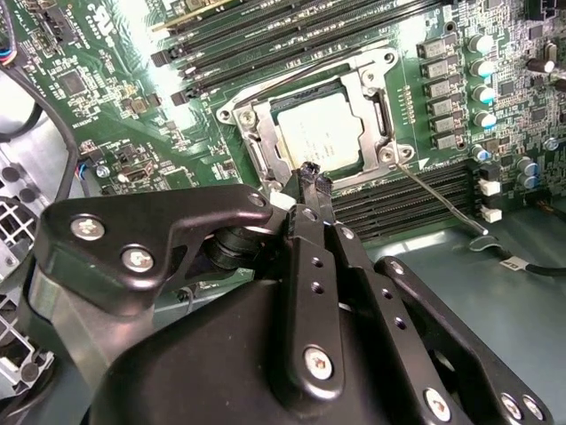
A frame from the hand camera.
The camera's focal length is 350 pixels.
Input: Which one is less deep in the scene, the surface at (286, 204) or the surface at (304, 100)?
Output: surface at (286, 204)
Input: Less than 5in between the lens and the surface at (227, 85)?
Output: no
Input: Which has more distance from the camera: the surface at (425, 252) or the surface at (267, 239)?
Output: surface at (425, 252)
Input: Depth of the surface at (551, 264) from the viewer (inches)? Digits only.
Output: 7.5
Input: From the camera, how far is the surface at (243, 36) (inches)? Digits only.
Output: 7.0
